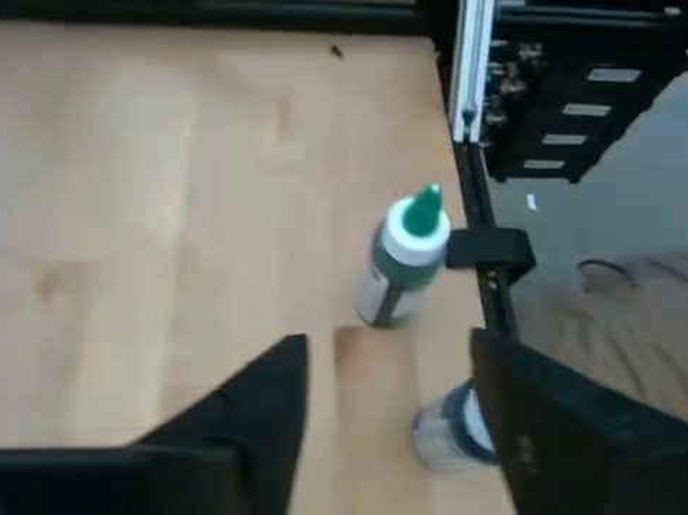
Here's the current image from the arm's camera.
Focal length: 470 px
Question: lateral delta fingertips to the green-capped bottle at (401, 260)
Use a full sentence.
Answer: Taken left-right from the claw, the green-capped bottle at (401, 260) is located 1.3 cm to the right.

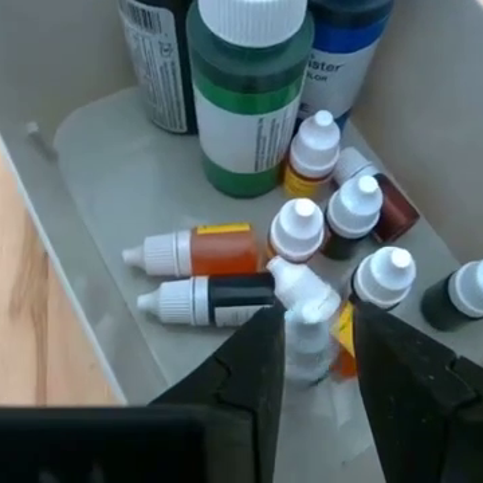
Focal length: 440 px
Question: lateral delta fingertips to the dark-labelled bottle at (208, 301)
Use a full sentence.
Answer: Taken left-right from the claw, the dark-labelled bottle at (208, 301) is located 3.4 cm to the left.

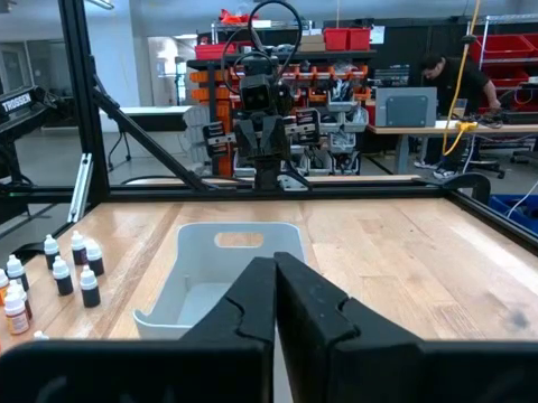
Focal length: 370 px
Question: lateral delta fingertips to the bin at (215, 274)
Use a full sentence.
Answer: Taken left-right from the claw, the bin at (215, 274) is located 4.0 cm to the left.

